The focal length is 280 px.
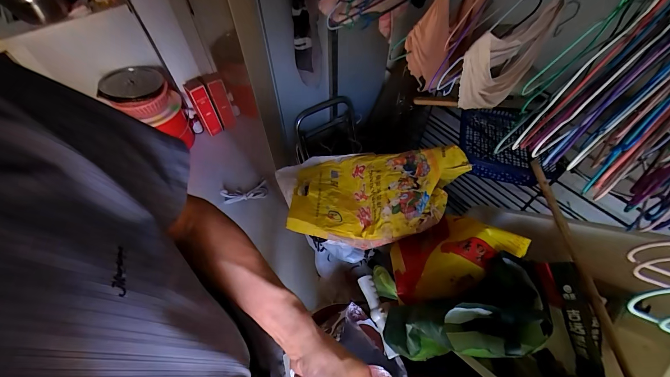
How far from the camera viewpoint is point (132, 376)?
19.4 centimetres

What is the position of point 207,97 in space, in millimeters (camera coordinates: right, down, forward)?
(-778, -553, 1727)

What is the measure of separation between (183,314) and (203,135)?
1983 mm

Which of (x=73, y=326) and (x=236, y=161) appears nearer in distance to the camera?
(x=73, y=326)

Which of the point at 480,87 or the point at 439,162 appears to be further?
the point at 439,162

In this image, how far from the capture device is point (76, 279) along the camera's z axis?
0.173 meters

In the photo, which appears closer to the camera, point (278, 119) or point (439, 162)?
point (439, 162)

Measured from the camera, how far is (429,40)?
591 mm

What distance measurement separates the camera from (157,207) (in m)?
0.285

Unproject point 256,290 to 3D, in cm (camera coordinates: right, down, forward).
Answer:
(-10.2, 13.2, 36.7)

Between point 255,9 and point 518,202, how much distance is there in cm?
109.9

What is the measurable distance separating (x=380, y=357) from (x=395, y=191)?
16.39 inches

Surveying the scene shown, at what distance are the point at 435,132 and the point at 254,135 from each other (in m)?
1.088

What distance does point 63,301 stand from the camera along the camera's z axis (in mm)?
164

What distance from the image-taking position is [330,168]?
94.3 cm

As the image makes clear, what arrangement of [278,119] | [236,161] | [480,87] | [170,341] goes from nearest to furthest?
[170,341]
[480,87]
[278,119]
[236,161]

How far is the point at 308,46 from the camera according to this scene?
2.791 feet

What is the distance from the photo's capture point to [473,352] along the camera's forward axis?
1.397ft

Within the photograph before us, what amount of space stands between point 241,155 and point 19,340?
1.780 m

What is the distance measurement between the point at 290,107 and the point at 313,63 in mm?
276

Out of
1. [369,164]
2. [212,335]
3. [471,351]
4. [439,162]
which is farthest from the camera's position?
[369,164]

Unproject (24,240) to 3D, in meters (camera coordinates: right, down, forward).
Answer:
(-0.173, 0.029, 0.158)

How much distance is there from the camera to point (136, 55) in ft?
5.028
